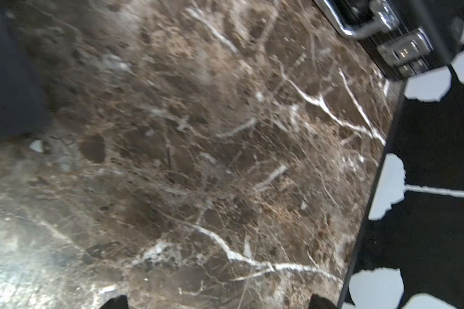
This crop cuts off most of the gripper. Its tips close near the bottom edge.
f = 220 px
Along the direction of approach, how far does the black latched case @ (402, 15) lie ahead of the tips? Give it in centimeters.

19.9 cm.

How far above or below the gripper's pointing line does the black latched case sit in the in-hand camera? Give it in centimeters.

Up 12.5 cm.

Do we move right or left to line up with the black latched case?

Right.

